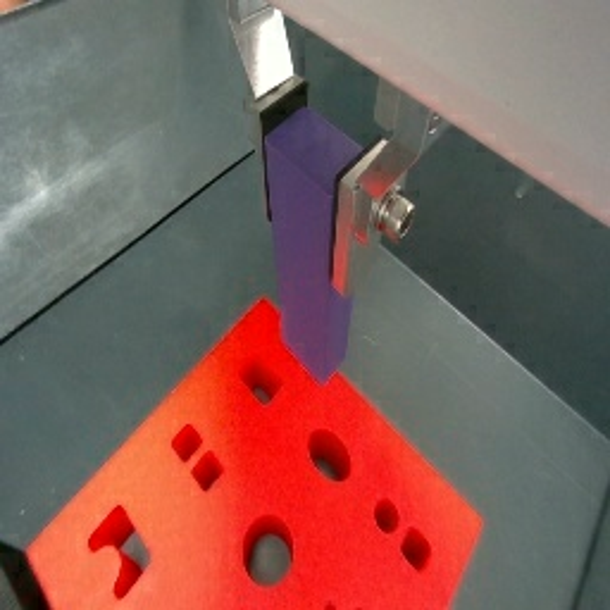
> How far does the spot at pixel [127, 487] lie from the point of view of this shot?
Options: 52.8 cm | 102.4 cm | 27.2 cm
27.2 cm
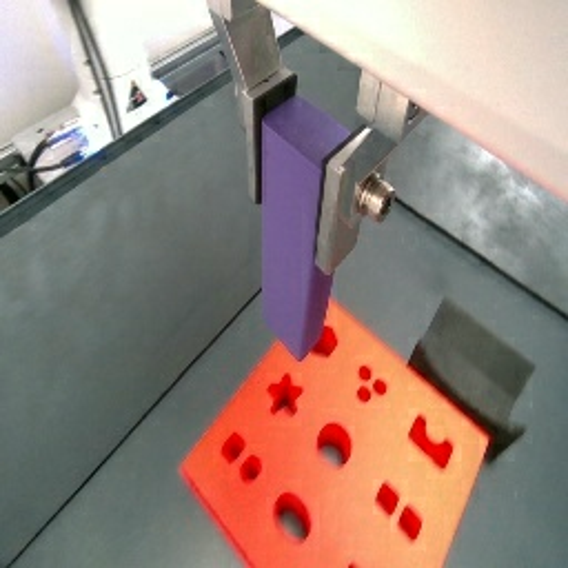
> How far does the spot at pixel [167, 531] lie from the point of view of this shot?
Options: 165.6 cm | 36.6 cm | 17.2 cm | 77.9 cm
36.6 cm
